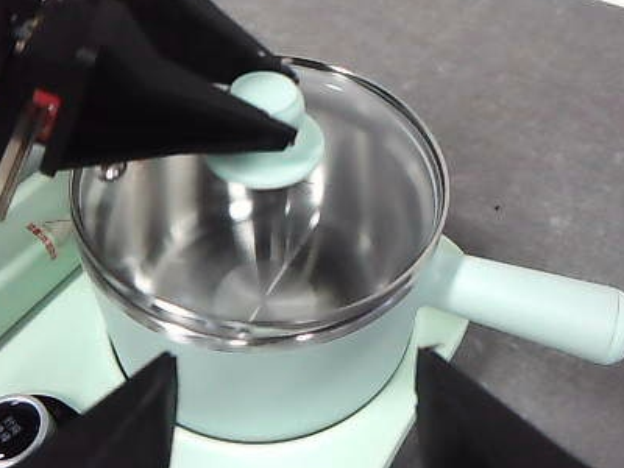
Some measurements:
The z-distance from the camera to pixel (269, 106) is 10 in.
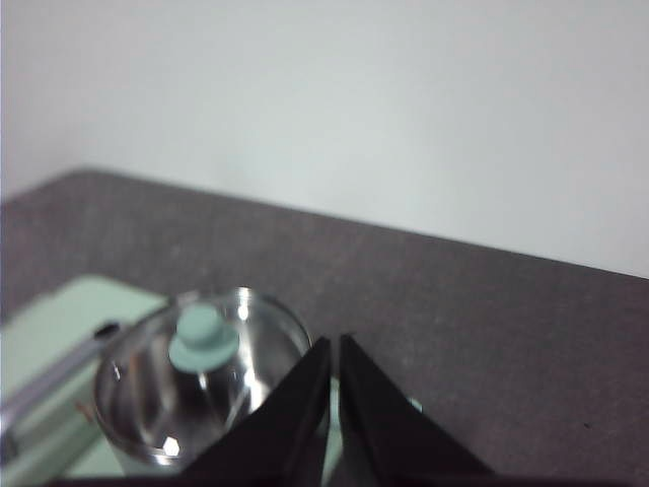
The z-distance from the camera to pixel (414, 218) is 31 in.
